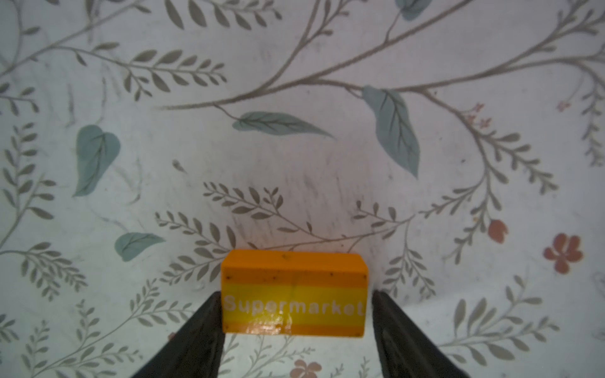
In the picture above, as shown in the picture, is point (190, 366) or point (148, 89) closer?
point (190, 366)

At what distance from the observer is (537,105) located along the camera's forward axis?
86mm

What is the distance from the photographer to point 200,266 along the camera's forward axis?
0.10 metres

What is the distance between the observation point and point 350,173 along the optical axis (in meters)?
0.09

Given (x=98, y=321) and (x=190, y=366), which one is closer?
(x=190, y=366)

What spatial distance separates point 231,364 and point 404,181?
0.381ft

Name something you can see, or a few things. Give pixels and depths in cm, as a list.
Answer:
- orange-yellow wood block (293, 294): 8.2 cm

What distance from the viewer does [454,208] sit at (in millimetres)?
92

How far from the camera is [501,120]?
0.09 meters

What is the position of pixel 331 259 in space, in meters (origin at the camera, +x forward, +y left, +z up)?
(0.090, -0.013, -0.030)

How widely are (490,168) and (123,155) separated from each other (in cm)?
15.7

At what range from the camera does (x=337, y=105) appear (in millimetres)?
87

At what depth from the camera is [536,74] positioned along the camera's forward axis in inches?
3.31

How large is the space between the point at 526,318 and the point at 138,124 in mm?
192

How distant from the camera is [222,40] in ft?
0.28

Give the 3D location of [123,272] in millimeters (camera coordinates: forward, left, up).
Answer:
(99, 83, -39)

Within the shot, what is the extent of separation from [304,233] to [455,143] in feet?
0.24
